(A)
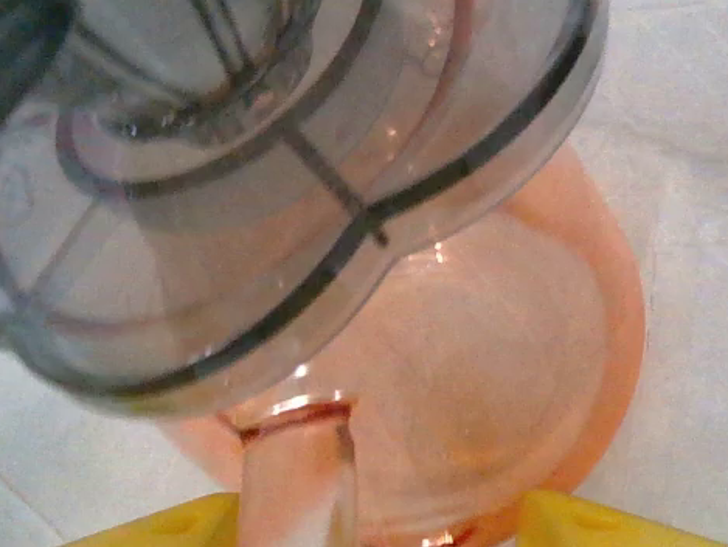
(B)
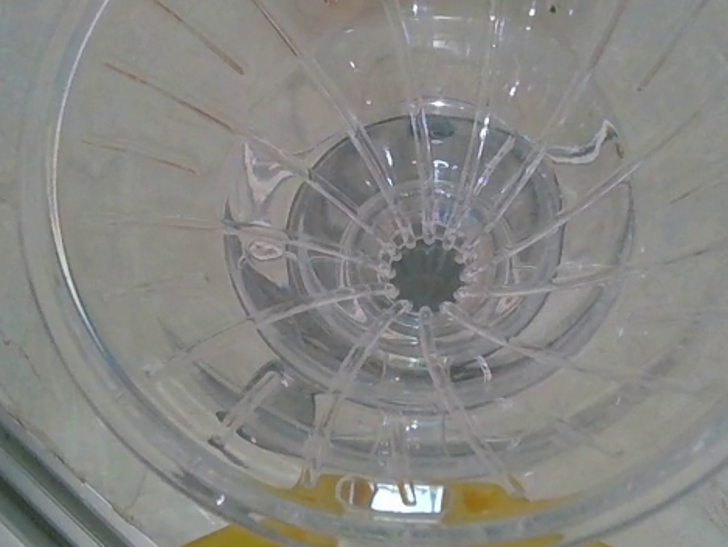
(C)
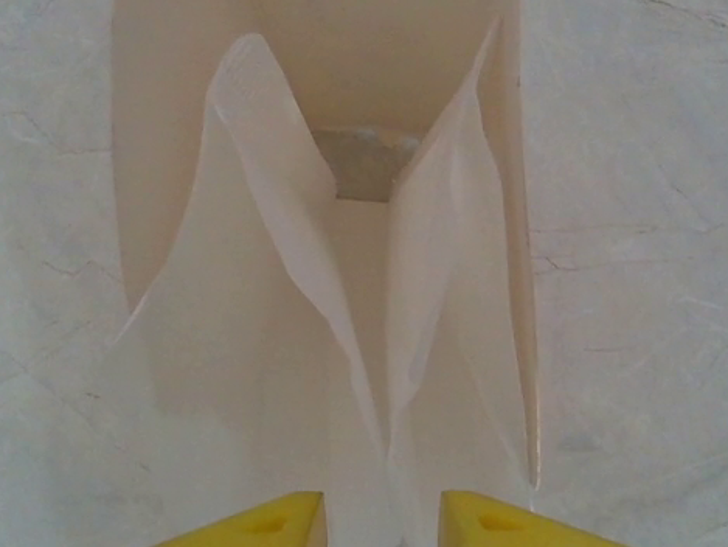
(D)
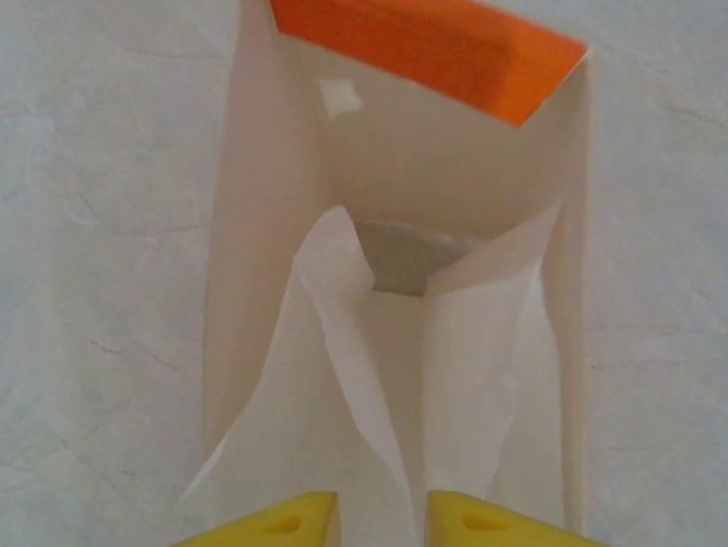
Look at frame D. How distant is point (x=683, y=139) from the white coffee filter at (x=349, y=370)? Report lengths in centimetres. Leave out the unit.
15.8

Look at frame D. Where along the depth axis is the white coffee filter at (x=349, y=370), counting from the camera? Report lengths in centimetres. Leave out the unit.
20.1

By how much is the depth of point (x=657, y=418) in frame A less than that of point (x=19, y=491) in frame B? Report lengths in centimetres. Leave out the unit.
13.5

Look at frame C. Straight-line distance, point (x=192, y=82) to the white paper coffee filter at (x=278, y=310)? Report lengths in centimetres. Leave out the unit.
8.2

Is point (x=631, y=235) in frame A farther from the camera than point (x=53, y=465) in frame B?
Nope.

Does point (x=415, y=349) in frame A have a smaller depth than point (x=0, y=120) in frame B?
Yep.

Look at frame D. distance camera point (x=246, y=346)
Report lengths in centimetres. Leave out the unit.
20.1

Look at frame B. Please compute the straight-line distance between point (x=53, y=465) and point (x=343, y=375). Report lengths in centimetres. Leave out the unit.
18.3

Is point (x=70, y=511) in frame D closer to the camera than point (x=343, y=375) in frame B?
Nope.

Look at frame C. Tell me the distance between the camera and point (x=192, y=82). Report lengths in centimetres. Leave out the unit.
20.7

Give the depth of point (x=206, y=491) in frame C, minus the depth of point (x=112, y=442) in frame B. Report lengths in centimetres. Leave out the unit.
-6.8

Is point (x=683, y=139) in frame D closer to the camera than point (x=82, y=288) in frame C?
Nope.

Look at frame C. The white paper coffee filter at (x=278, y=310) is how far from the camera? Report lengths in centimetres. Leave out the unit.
19.6

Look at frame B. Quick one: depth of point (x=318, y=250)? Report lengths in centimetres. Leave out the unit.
14.5

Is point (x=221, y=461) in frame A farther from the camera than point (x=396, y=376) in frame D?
Nope.

